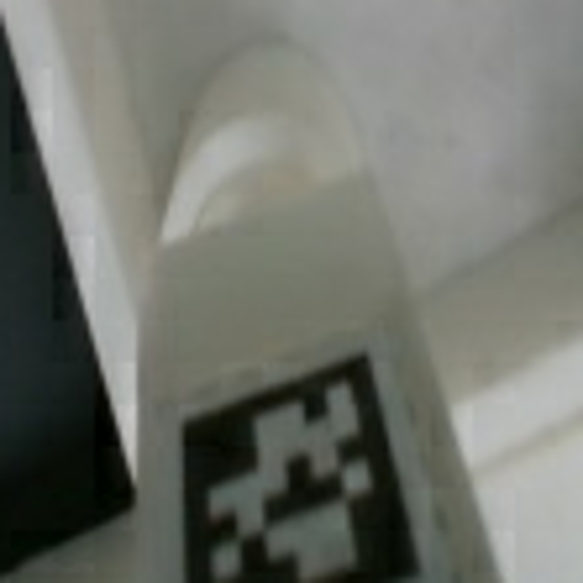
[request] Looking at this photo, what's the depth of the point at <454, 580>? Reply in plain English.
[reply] The estimated depth of the point at <454, 580> from the camera is 2.6 in.
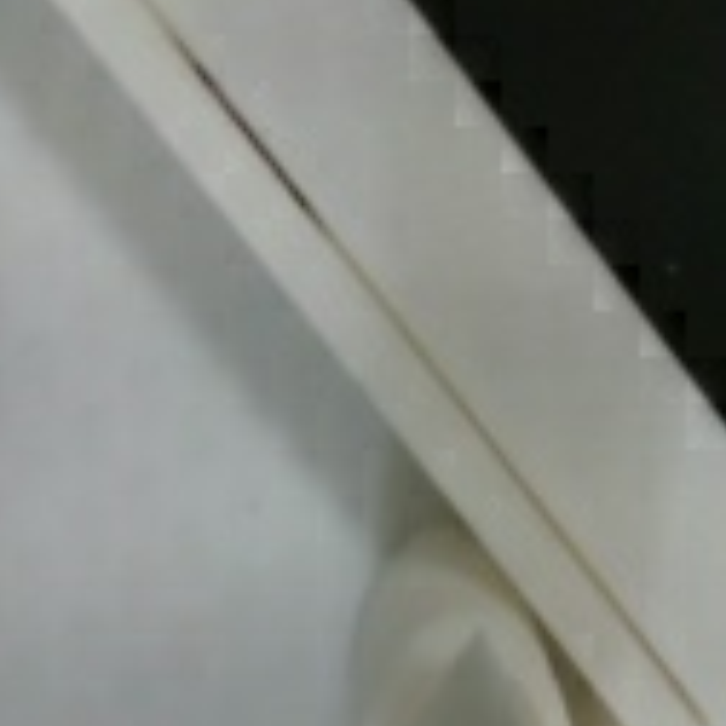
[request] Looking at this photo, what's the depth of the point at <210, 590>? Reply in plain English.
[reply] The estimated depth of the point at <210, 590> from the camera is 6.1 in.
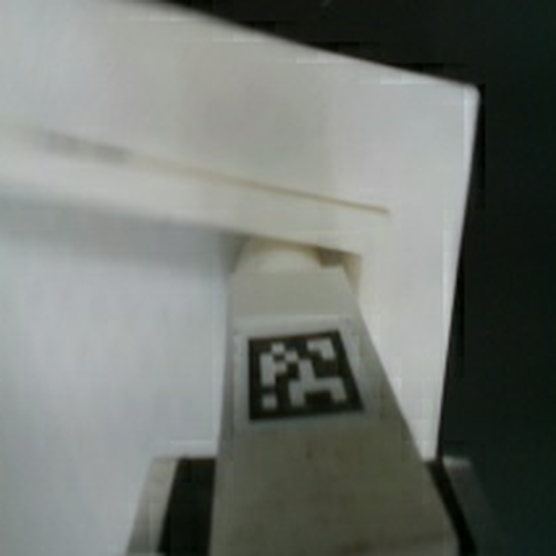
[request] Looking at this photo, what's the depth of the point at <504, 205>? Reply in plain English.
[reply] The estimated depth of the point at <504, 205> from the camera is 5.6 in.
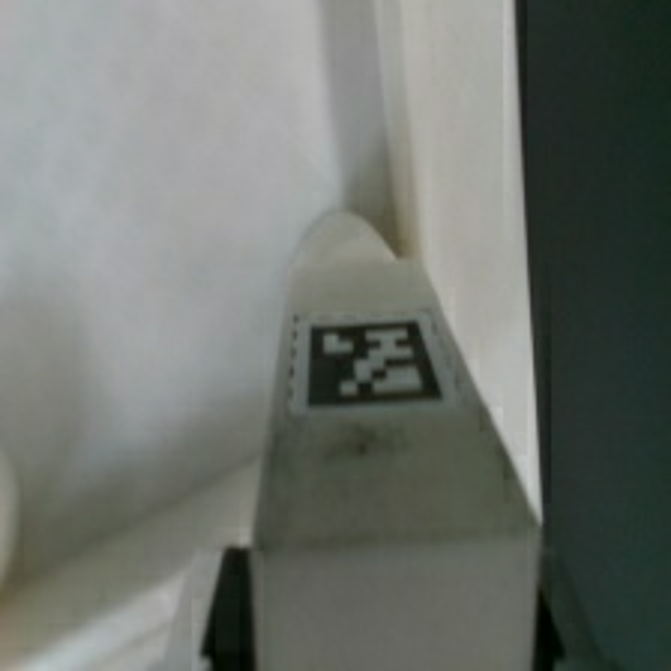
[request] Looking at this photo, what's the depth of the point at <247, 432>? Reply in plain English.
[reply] The estimated depth of the point at <247, 432> from the camera is 5.7 in.
